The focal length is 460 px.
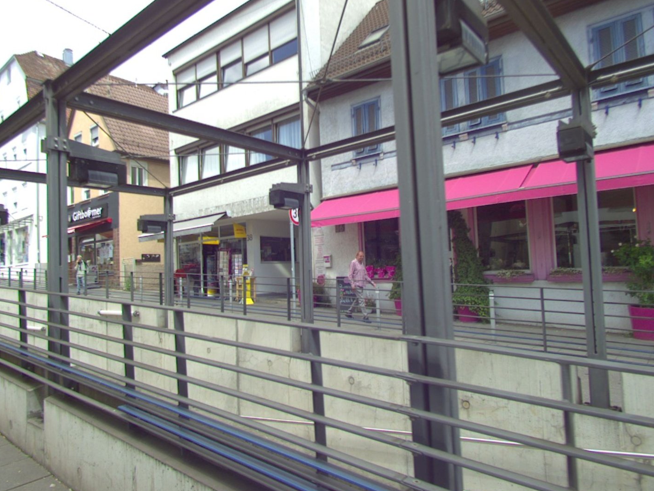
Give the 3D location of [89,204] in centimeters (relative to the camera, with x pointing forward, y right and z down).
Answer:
(2409, -1290, -216)

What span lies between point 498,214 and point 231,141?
14.8 meters

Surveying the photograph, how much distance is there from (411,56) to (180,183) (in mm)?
6269

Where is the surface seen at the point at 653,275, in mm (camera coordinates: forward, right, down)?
(9197, 6057, 543)

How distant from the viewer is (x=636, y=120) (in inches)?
383

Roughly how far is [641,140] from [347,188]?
7.02m

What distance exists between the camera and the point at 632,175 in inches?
336

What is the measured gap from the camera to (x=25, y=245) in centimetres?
3000

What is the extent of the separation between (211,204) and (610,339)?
44.4 ft

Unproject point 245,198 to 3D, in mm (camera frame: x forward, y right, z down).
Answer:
(16623, -2984, -1661)

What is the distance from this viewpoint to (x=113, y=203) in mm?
22549

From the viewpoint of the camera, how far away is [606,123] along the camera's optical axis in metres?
10.0

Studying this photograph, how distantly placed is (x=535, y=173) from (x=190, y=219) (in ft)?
38.6

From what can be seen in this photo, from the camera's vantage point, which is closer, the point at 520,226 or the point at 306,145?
the point at 306,145

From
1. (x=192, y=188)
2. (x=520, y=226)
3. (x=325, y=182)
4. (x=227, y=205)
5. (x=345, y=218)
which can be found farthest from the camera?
(x=520, y=226)

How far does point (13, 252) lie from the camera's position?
3097 cm

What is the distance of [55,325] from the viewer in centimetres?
992

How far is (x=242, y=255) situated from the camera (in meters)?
16.5

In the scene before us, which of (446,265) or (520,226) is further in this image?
(520,226)

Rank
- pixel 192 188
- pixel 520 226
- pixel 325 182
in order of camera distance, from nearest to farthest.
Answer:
pixel 192 188
pixel 325 182
pixel 520 226

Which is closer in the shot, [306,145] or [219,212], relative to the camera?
[306,145]

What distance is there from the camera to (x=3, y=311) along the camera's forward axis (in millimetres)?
12050

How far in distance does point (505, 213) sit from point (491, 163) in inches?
266
